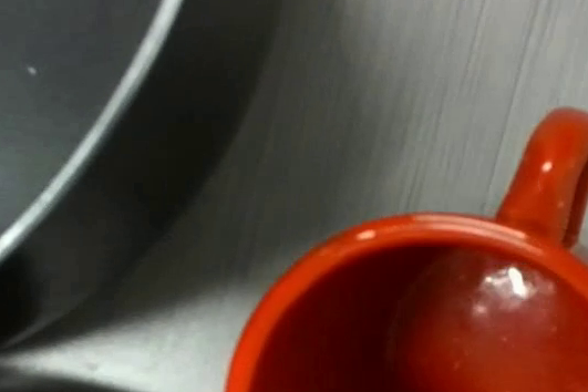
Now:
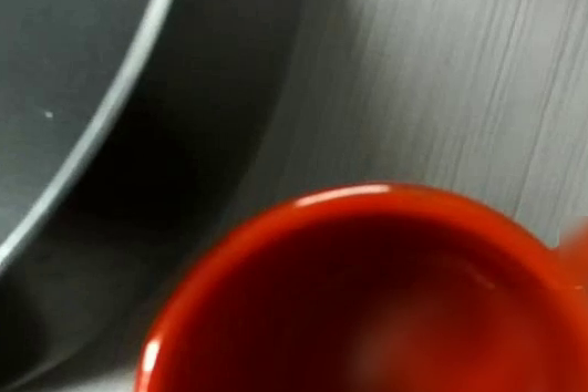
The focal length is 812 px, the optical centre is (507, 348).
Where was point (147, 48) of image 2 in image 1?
out of view
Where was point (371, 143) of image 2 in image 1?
[355, 93]
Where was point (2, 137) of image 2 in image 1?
out of view
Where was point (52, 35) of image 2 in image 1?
out of view
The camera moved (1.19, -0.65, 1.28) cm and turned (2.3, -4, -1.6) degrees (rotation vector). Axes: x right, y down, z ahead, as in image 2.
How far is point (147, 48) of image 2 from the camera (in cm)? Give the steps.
Match in image 1: out of view, so can't triangulate
Depth by eye ≈ 11.3 cm
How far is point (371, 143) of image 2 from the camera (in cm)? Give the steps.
Match in image 1: (355, 93)
Lens distortion: small
With the camera's turn undone = (355, 93) rotated by (-2.3, 4, 1.6) degrees = (421, 128)
Disparity in x = 421 - 371 = 50 px
Pixels from centre = 421 - 507 = -86 px
Depth = (focal length * move right - pixels from centre * move ahead) / disparity = (812 * 1.19 - (-86) * 1.28) / 50 = (966.28 - (-110.08)) / 50 = 1076.36 / 50 = 21.5 cm
